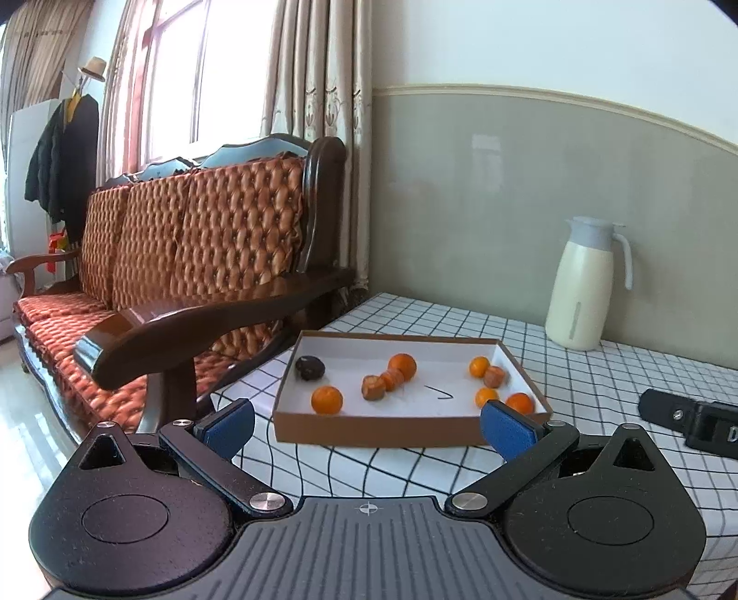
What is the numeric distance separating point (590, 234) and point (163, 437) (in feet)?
2.339

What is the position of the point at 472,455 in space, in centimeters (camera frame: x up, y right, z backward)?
(-15.6, 11.8, -36.1)

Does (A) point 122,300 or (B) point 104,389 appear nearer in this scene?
(B) point 104,389

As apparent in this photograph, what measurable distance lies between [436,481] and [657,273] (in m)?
0.722

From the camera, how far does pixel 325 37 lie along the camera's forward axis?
27.83 inches

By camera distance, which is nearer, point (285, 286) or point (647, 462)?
point (647, 462)

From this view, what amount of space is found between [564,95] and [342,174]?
597 mm

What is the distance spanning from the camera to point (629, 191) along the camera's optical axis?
0.581 metres

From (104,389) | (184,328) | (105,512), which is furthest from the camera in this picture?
(184,328)

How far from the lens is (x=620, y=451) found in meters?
0.070

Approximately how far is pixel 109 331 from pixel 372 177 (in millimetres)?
724

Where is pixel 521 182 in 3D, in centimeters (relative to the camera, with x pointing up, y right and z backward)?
(31.8, 35.4, -70.0)

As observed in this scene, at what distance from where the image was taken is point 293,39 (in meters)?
0.722

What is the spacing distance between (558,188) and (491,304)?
0.333 m

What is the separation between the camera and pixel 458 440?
1.208ft

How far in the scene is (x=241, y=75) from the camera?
102.8cm

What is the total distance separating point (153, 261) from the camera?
1010 millimetres

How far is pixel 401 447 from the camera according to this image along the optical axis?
1.219 ft

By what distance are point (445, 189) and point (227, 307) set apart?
1.898ft

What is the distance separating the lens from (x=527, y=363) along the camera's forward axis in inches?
22.66

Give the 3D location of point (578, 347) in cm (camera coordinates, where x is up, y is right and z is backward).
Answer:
(-5.7, 43.1, -61.8)

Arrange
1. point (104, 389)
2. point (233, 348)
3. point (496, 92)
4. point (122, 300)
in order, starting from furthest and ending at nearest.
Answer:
1. point (122, 300)
2. point (233, 348)
3. point (496, 92)
4. point (104, 389)

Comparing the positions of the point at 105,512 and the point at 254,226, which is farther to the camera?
the point at 254,226
